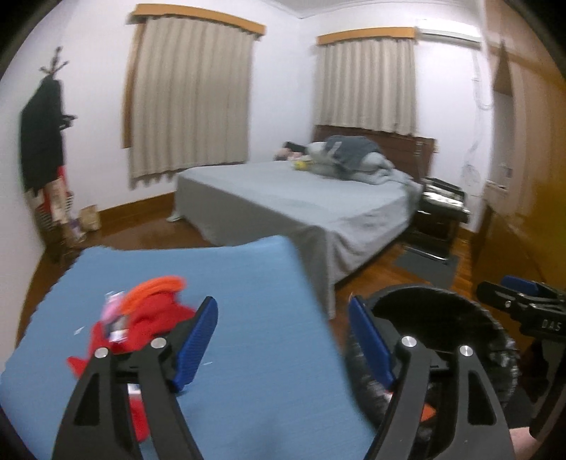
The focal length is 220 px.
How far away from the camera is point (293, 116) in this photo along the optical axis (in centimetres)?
292.1

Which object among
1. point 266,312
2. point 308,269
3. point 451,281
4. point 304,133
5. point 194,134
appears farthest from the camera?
point 304,133

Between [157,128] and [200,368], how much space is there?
2353 mm

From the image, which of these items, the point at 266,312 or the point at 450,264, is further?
the point at 450,264

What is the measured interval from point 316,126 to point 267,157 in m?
0.838

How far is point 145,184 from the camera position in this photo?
197.9 cm

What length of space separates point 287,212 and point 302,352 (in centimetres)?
72.0

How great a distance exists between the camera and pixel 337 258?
89.3 cm

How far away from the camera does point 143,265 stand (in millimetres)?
409

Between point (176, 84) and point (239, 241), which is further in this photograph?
point (176, 84)

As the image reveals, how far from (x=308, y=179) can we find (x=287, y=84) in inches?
83.18

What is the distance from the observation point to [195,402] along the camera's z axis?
0.179 metres

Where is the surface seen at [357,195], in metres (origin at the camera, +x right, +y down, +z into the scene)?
(0.444, -0.264, 1.194)

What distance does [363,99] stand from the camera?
2.072 meters

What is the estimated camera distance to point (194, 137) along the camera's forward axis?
209.9 centimetres

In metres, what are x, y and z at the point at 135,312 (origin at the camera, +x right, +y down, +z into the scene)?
(-0.168, 0.082, 0.197)

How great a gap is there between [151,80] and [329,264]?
2365mm

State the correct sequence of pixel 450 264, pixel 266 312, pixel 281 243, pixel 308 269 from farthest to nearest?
pixel 450 264 → pixel 308 269 → pixel 281 243 → pixel 266 312

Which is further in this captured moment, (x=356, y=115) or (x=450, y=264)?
(x=356, y=115)

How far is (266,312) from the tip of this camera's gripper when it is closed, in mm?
212

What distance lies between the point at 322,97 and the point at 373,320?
316.0 cm

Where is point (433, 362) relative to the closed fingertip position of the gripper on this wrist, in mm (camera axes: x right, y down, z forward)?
(56, 10, -75)

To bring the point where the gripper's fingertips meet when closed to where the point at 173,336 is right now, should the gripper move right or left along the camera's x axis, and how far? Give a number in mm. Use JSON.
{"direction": "left", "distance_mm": 43}

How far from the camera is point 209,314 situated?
97 mm

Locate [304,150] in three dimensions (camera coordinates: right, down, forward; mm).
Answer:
(318, -1294, 2916)

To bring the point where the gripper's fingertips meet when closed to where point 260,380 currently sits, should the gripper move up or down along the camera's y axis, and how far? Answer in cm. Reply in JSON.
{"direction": "down", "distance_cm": 13.2}

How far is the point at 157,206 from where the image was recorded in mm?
2109
